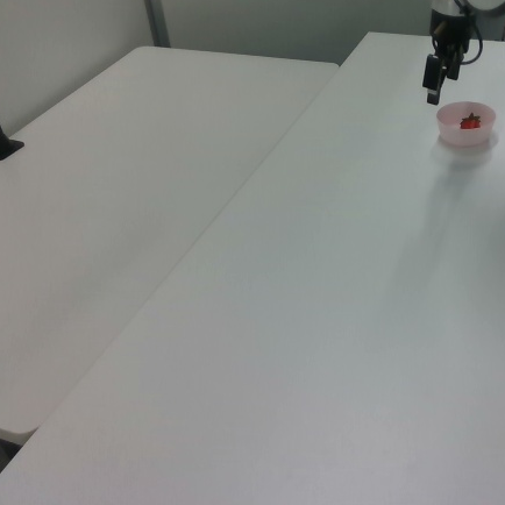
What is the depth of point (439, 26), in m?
1.176
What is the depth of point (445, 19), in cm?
116.7
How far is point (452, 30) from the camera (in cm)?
117.0
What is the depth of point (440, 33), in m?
1.183
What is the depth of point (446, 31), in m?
1.175
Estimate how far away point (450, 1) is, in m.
1.130
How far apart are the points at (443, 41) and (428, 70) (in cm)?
5.3
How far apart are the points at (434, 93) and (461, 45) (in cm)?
9.3
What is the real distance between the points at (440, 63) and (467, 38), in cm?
6.3
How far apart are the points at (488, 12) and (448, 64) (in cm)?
19.7
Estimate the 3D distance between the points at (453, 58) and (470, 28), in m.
0.060
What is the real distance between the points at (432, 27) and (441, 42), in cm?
3.0
